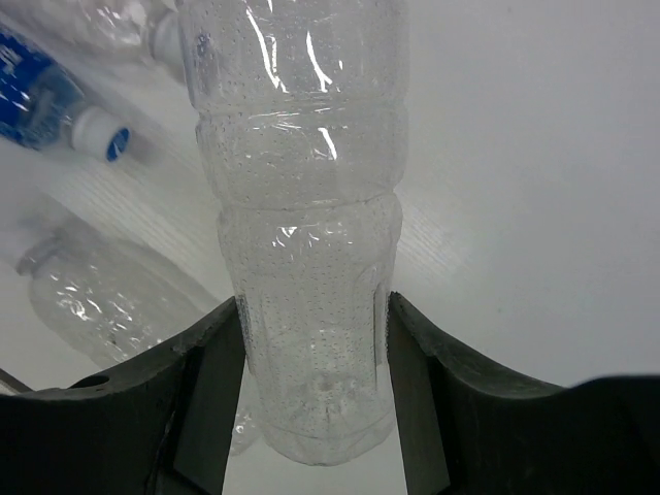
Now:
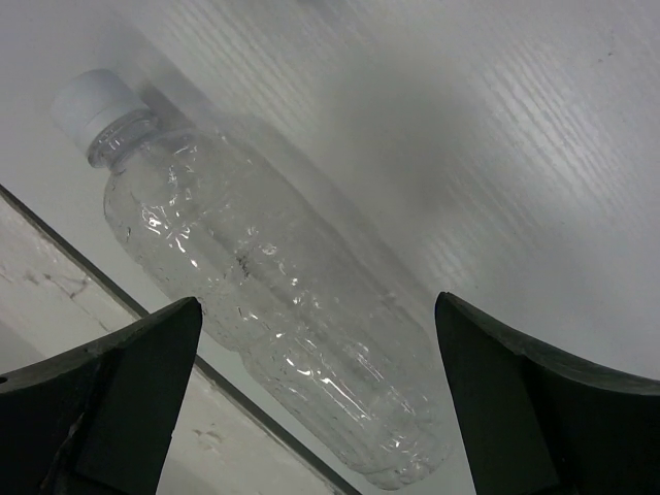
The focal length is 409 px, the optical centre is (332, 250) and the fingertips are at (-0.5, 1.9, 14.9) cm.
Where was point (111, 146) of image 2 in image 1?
[33, 261]
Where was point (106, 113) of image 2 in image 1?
[30, 243]
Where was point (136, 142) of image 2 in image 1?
[47, 257]
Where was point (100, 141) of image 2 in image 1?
[26, 259]
